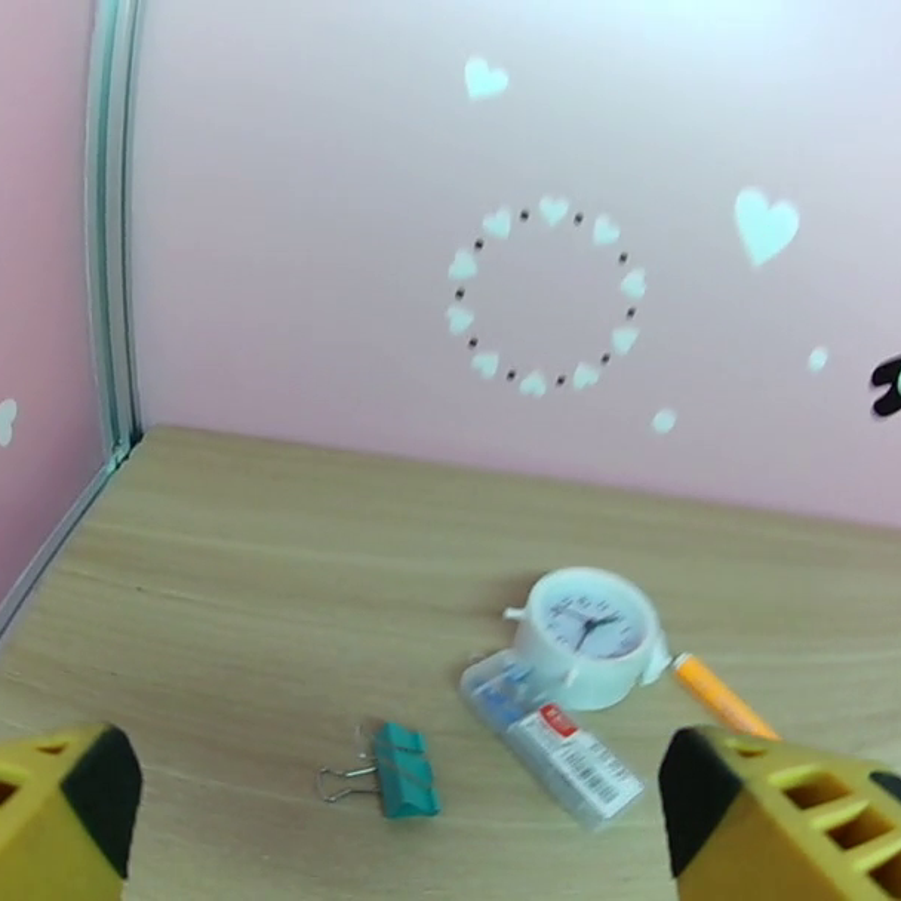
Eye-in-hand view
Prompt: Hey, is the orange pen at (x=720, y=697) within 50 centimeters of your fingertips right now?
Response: Yes

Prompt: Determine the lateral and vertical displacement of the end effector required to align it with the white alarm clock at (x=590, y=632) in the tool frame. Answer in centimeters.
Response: It's 11.8 centimeters right and 17.3 centimeters down.

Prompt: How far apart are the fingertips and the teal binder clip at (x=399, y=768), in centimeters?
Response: It measures 22.7 centimeters.

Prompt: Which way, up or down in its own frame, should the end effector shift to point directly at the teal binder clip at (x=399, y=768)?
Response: It's down in the gripper's frame.

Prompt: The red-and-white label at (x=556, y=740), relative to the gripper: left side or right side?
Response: Right, that's it.

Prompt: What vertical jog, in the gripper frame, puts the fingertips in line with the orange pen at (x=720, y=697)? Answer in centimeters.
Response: The gripper should go 20.7 centimeters down.

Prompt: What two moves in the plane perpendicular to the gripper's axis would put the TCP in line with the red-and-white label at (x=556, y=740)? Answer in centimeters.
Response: You'd move 8.5 centimeters right and 19.2 centimeters down.

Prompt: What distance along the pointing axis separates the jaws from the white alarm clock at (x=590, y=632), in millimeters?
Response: 215 millimeters from the fingertips.

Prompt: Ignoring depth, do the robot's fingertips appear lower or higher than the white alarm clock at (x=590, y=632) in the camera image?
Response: In the camera image, the robot's fingertips appear lower than the white alarm clock at (x=590, y=632).

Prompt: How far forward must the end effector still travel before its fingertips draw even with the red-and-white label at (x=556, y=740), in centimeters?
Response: 14.7 centimeters forward.

